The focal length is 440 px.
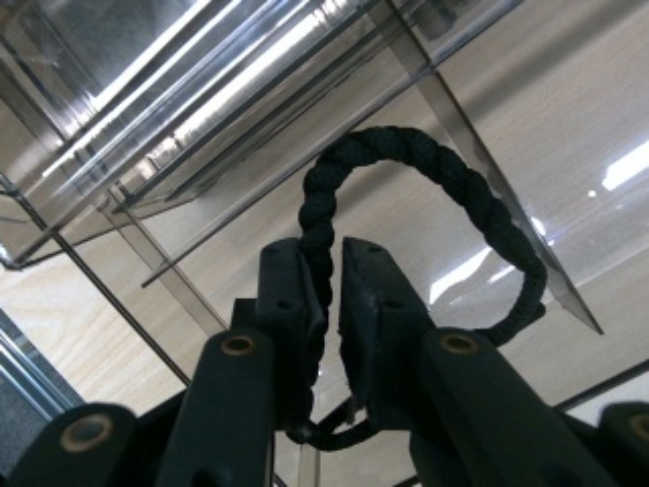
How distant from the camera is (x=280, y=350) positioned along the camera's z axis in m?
0.08

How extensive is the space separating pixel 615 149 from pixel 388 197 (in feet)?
0.27

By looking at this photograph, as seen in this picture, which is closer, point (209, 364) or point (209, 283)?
point (209, 364)

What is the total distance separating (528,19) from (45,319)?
0.23 m

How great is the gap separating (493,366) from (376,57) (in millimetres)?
128

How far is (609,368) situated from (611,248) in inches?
1.97

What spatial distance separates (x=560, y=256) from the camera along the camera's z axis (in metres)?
0.18

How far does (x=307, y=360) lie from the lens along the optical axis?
7.9cm

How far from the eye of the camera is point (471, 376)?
6.4cm

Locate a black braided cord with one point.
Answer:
[424,169]

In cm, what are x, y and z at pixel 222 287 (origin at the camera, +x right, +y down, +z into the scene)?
(-4.4, 1.8, 18.4)

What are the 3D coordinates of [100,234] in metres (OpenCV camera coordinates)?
(-0.049, -0.002, 0.093)

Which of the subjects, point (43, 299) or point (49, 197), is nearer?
point (49, 197)

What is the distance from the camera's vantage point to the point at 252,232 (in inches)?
6.99

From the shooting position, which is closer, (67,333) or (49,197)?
(49,197)

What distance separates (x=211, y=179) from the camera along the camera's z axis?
173 millimetres

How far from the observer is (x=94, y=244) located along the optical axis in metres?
0.09

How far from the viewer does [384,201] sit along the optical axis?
6.84 inches
